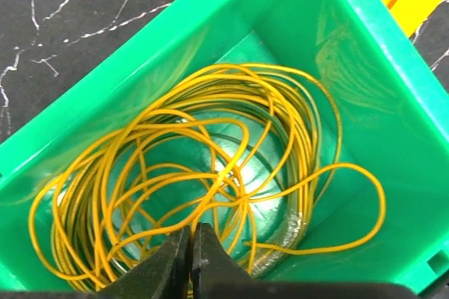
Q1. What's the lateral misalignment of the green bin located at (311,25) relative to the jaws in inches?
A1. Right 1.8 inches

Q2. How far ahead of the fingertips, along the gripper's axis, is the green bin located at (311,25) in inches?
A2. 2.0 inches

